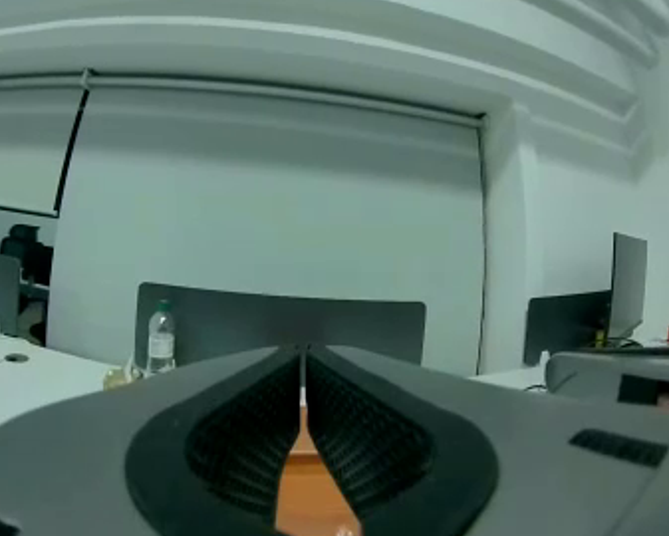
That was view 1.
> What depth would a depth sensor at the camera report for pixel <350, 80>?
About 1030 mm.
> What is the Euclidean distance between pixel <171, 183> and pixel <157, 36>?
About 563 mm.
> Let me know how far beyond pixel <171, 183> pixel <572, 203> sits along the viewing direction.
About 197 mm.
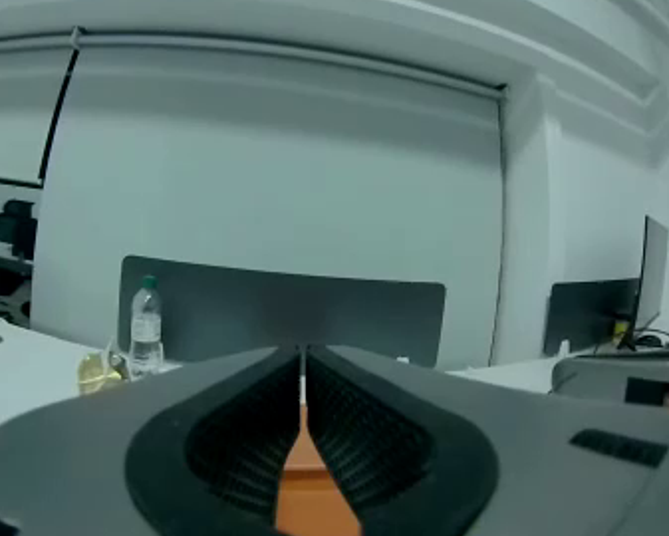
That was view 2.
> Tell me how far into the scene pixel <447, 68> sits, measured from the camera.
About 1008 mm.
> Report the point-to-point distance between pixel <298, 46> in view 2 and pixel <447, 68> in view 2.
About 609 mm.
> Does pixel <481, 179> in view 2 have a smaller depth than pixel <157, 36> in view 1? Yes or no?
No.
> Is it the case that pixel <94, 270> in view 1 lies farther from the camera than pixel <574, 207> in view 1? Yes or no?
No.
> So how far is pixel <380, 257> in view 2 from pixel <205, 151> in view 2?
About 706 mm.
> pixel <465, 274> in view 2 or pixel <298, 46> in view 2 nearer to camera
Pixel <298, 46> in view 2.
